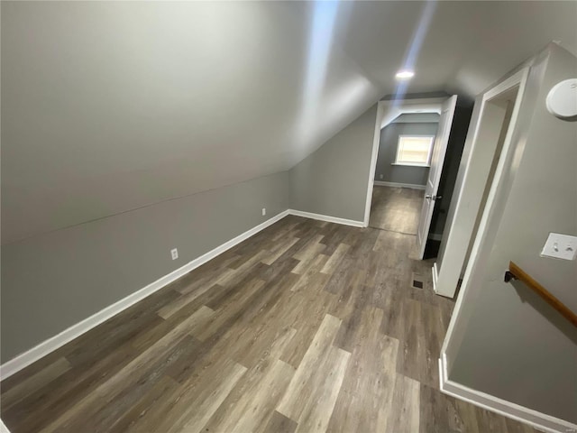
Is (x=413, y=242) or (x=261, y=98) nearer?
(x=261, y=98)

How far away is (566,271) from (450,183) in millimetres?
2580

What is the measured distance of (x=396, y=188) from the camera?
6.88 meters

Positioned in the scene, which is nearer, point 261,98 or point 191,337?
point 261,98

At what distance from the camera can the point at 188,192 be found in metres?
2.38

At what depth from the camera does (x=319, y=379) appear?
1507mm

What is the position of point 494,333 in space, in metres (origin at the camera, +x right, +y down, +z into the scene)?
(1.16, 0.66, 1.26)

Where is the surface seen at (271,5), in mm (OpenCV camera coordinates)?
(-69, -873, 925)

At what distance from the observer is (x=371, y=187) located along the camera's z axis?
3.72m

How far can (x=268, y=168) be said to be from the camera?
10.7ft

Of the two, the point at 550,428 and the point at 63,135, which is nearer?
the point at 63,135

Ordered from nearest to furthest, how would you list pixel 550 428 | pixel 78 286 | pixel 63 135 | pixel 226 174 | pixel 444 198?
pixel 63 135 < pixel 550 428 < pixel 78 286 < pixel 226 174 < pixel 444 198

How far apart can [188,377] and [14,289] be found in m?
1.27

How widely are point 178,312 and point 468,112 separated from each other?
4.18 metres

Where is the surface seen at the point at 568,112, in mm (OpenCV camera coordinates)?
(1137, -423, 906)

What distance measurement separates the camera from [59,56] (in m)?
0.70

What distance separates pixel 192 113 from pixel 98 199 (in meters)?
0.94

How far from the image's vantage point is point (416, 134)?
21.3 ft

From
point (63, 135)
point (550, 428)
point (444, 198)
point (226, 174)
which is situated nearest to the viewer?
point (63, 135)

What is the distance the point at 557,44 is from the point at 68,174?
231 cm

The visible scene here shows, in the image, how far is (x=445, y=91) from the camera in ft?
9.24

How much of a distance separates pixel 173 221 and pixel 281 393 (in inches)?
72.4

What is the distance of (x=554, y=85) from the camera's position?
93cm
